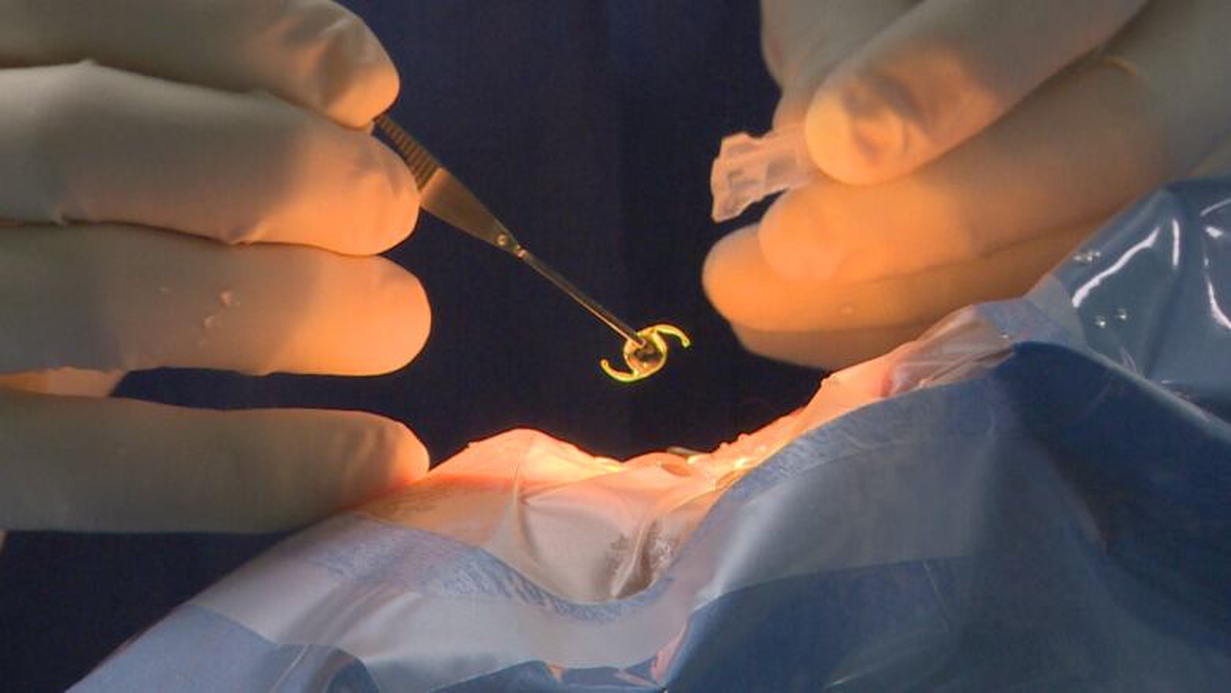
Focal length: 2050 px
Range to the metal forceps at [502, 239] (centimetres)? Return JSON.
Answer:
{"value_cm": 26.8}
